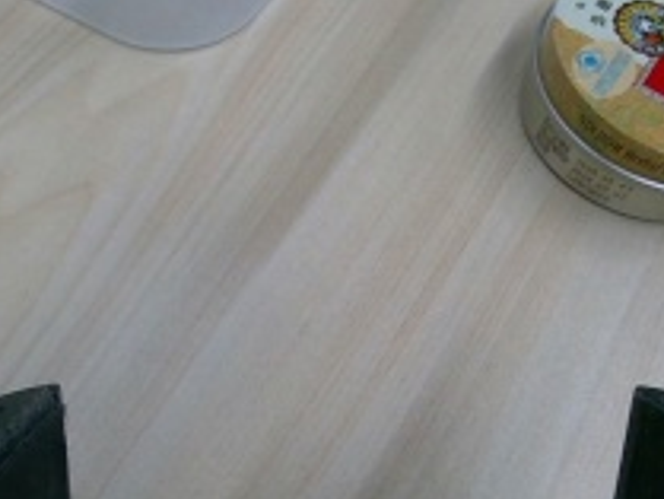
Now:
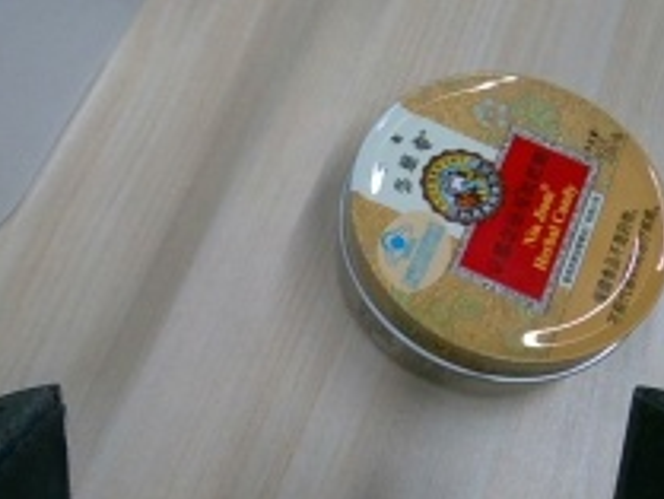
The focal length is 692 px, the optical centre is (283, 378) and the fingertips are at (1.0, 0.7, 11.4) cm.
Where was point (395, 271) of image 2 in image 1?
[587, 82]
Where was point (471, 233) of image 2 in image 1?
[655, 63]
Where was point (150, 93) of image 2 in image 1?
out of view
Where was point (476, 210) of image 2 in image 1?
[660, 47]
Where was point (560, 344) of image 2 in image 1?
out of view
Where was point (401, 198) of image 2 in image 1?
[596, 29]
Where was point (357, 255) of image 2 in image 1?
[553, 68]
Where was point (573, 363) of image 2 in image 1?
out of view
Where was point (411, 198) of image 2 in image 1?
[604, 31]
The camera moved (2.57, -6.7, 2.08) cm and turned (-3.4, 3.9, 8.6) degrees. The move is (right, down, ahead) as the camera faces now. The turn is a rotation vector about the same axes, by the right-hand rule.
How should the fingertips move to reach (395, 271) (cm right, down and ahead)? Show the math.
In image 1: (587, 82)
Lens distortion: small
With the camera's turn undone = (587, 82) rotated by (3.4, -3.9, -8.6) degrees = (490, 1)
Parallax in y = 1 − 271 = -270 px
Pixels from centre = 1 − 378 = -377 px
Depth = (focal length × move down − pixels from centre × move ahead) ÷ parallax = (692 × (-6.7) − (-377) × 2.08) ÷ (-270) = (-4636.4 − (-784.16)) ÷ (-270) = -3852.24 ÷ (-270) = 14.3 cm
Right of the camera = (x − centre x) × depth ÷ focal length = (395 − 283) × 14.3 ÷ 692 = 2.3 cm
Down from the camera = (y − centre y) × depth ÷ focal length = (271 − 378) × 14.3 ÷ 692 = -2.2 cm
Offset = (right, down, depth) − fingertips = (2.3, -2.2, 14.3) − (1.0, 0.7, 11.4) = (1.3, -2.9, 2.9) cm
Between the fingers? no
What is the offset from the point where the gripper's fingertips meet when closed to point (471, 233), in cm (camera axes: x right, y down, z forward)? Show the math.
In image 1: (655, 63)
Lens distortion: small
With the camera's turn undone = (655, 63) rotated by (3.4, -3.9, -8.6) degrees = (553, -26)
Parallax in y = -26 − 233 = -259 px
Pixels from centre = -26 − 378 = -404 px
Depth = (focal length × move down − pixels from centre × move ahead) ÷ parallax = (692 × (-6.7) − (-404) × 2.08) ÷ (-259) = (-4636.4 − (-840.32)) ÷ (-259) = -3796.08 ÷ (-259) = 14.7 cm
Right of the camera = (x − centre x) × depth ÷ focal length = (471 − 283) × 14.7 ÷ 692 = 4.0 cm
Down from the camera = (y − centre y) × depth ÷ focal length = (233 − 378) × 14.7 ÷ 692 = -3.1 cm
Offset = (right, down, depth) − fingertips = (4.0, -3.1, 14.7) − (1.0, 0.7, 11.4) = (3.0, -3.8, 3.3) cm
Between the fingers? no
